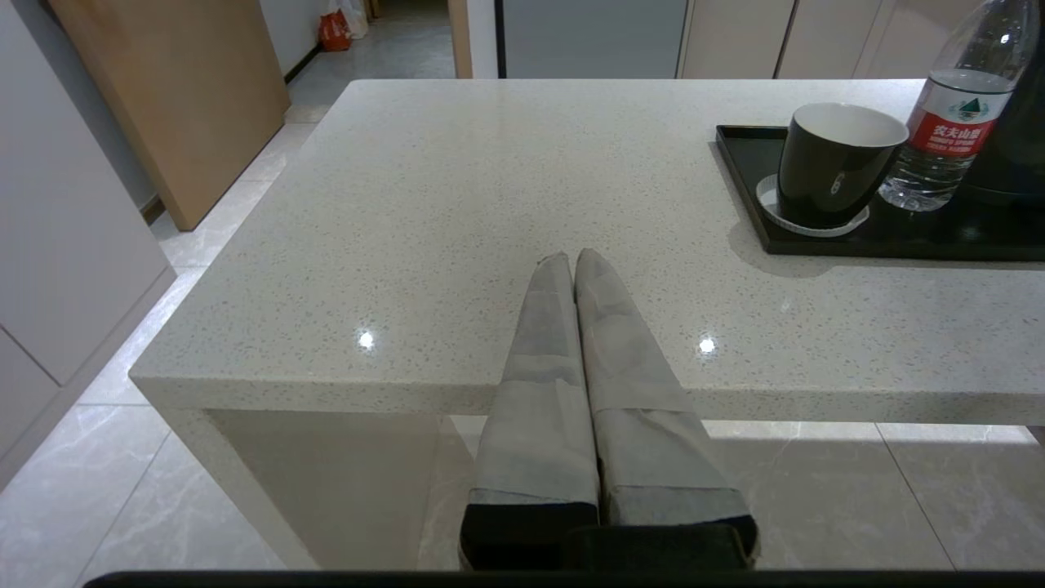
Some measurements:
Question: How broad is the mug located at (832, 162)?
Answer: 3.3in

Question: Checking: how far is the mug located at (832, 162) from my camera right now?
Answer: 17.3in

